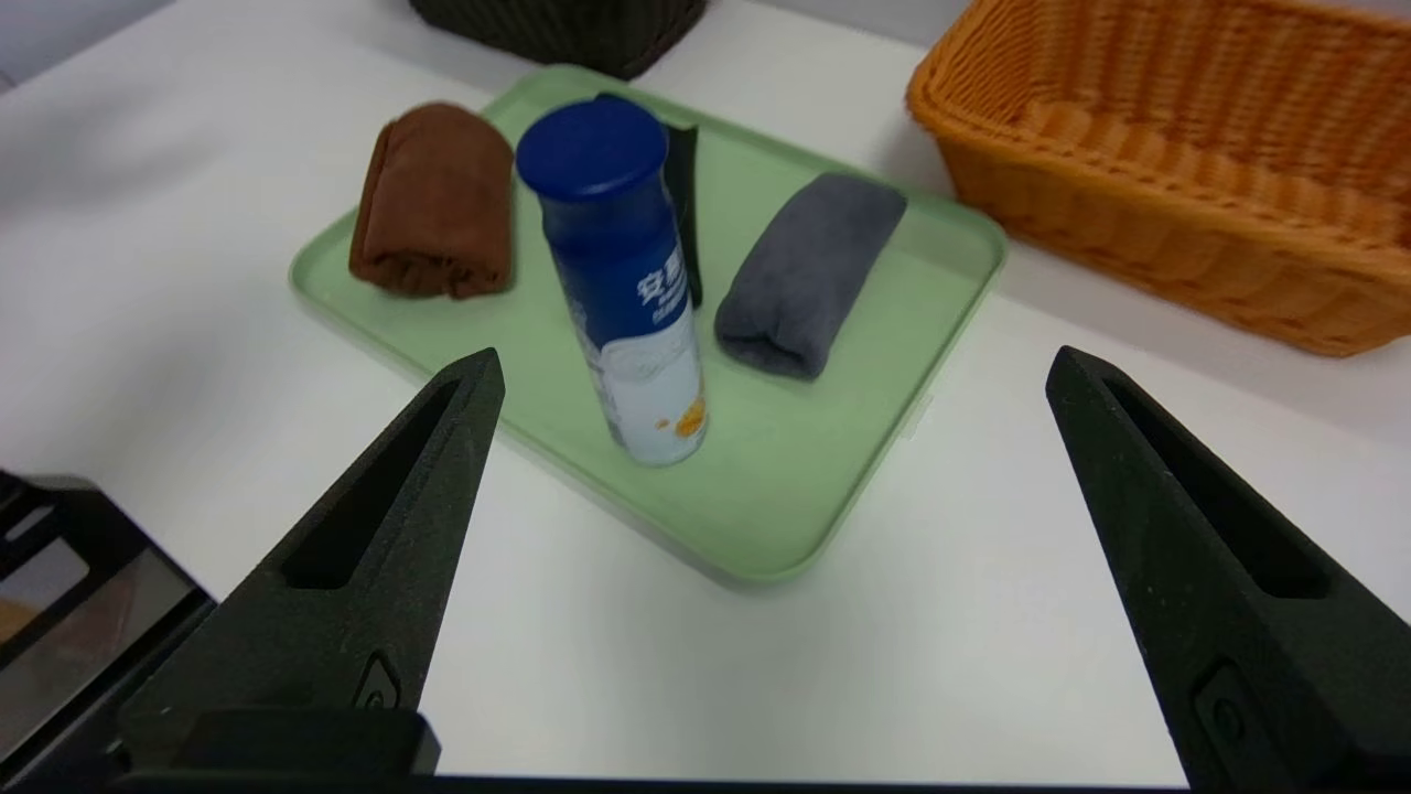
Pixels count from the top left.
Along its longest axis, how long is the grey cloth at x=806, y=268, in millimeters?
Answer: Roughly 119mm at its longest.
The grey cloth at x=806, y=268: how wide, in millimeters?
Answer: I'd say 59mm.
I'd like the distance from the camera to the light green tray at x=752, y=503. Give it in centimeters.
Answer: The camera is 34.9cm from the light green tray at x=752, y=503.
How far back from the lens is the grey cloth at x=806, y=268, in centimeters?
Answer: About 36.2cm.
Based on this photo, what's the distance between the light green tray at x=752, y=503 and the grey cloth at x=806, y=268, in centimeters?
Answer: approx 12.1cm
